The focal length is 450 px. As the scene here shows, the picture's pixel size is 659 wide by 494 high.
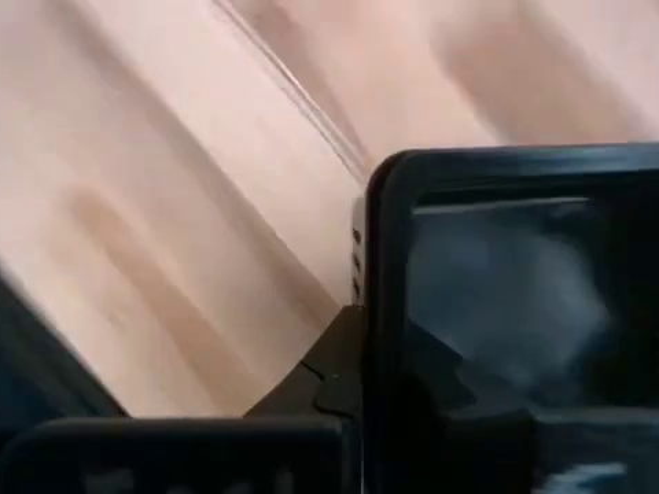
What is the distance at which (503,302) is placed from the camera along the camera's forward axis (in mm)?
130

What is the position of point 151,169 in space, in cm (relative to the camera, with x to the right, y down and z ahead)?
(-6.5, -2.8, 16.4)

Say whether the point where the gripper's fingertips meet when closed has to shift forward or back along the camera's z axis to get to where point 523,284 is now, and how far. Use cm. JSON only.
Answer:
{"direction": "forward", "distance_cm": 2.2}

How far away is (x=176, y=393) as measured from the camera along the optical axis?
0.175 m

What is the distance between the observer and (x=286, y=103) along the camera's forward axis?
0.528 ft

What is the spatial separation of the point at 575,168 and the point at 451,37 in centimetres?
9.5

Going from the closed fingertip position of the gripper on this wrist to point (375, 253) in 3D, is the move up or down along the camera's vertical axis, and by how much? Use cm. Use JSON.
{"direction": "up", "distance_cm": 1.8}

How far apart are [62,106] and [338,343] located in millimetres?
144

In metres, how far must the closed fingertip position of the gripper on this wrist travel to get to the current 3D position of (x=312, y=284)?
0.063

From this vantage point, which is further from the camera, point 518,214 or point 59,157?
point 59,157

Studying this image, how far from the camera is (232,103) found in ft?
0.529

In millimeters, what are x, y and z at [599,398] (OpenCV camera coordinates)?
(85, 48, 140)

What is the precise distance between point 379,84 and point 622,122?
0.290ft

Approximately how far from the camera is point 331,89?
0.161 m

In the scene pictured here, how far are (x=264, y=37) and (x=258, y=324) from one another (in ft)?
0.343

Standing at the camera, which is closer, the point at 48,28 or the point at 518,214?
the point at 518,214

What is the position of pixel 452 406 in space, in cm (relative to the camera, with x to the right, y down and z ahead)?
(1.7, 2.2, 6.1)

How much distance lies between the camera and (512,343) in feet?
0.434

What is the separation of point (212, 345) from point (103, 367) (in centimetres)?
4.4

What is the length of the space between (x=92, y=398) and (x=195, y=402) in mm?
41

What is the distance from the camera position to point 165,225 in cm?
16.7

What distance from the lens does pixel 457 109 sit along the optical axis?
0.161 m

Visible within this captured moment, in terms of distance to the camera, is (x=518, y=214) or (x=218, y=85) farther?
(x=218, y=85)

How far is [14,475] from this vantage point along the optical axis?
0.036 meters

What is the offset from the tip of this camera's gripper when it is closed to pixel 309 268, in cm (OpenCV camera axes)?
(-1.8, -1.1, 6.0)
